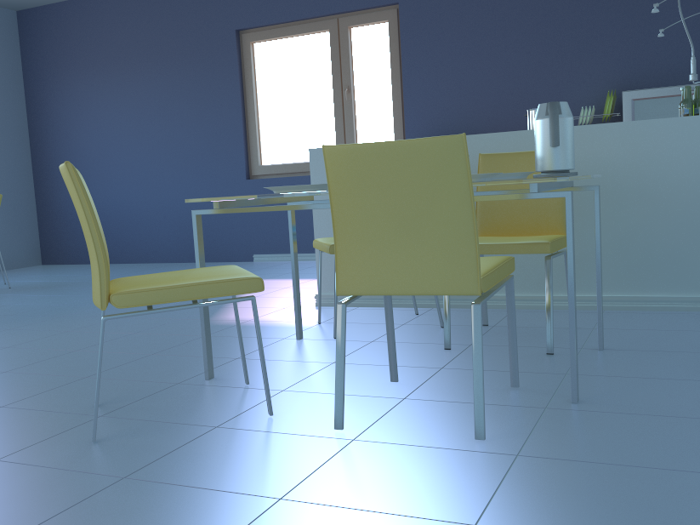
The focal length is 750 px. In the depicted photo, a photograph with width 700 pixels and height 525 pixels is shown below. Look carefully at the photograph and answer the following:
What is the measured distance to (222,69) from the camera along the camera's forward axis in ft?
21.3

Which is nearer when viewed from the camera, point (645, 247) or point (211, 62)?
point (645, 247)

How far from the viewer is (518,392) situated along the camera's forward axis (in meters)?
2.11

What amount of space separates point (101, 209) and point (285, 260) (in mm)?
2043

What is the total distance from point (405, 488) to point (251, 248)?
17.1 ft

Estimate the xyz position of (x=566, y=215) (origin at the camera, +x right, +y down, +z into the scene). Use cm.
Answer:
(55, -12, 193)

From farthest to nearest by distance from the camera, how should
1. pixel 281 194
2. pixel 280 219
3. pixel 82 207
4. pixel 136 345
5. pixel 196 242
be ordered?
pixel 280 219
pixel 136 345
pixel 196 242
pixel 281 194
pixel 82 207

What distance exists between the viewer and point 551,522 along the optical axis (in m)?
1.31

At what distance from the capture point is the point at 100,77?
702 cm

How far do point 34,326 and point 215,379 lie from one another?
1.74m

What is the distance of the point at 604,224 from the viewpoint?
10.7 ft

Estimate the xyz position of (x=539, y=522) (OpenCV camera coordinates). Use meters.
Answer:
(0.33, 0.45, 1.31)

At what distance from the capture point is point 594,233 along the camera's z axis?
327cm

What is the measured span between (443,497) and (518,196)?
0.86m

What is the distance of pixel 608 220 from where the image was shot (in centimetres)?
324

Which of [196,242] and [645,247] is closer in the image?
[196,242]

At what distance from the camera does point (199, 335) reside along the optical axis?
3.24m

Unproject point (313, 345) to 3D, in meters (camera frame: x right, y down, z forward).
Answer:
(-0.14, 0.32, 2.91)

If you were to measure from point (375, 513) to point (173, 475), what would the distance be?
1.62ft

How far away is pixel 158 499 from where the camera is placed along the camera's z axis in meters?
1.50

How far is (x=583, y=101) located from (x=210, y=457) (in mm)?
4377

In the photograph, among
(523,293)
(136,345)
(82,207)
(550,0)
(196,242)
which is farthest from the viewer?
(550,0)

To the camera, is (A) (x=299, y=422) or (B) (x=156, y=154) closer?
(A) (x=299, y=422)
